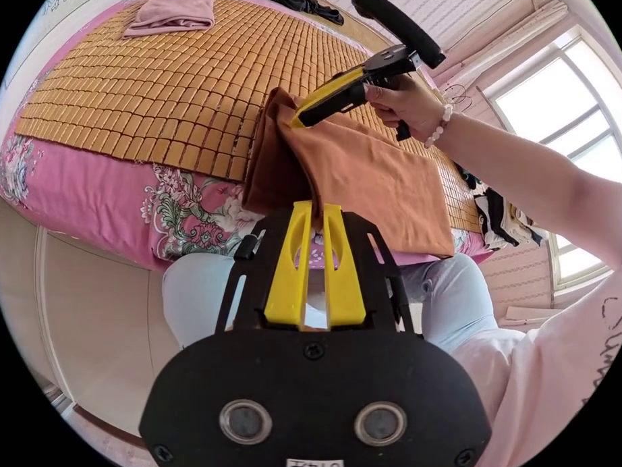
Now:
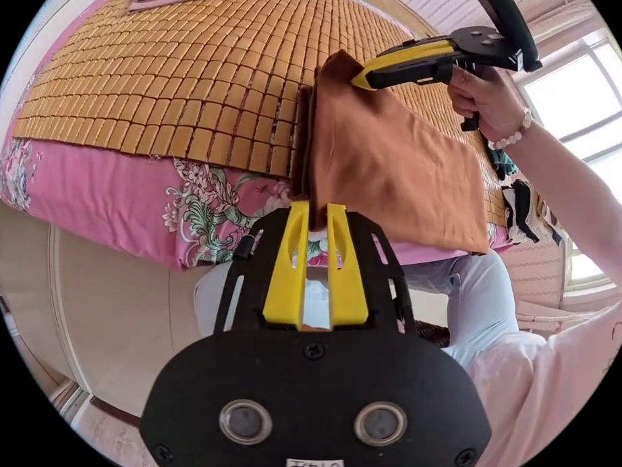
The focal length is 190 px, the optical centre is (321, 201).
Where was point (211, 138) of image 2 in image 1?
[183, 148]
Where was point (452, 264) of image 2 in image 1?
[425, 272]
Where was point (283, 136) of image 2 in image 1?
[242, 149]
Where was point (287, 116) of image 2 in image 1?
[247, 133]
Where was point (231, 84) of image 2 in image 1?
[202, 107]
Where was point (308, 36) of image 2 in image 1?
[273, 66]
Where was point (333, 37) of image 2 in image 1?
[296, 66]
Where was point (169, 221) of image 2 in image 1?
[145, 213]
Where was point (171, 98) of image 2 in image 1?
[154, 117]
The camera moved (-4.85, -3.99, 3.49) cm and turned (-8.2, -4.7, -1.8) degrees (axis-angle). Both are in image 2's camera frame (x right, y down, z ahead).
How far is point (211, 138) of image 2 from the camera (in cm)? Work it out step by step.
In image 1: (183, 148)
Lens distortion: too large to triangulate
Depth ≈ 19.1 cm
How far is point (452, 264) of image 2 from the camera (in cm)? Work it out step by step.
In image 1: (425, 272)
Lens distortion: too large to triangulate
Depth ≈ 51.5 cm
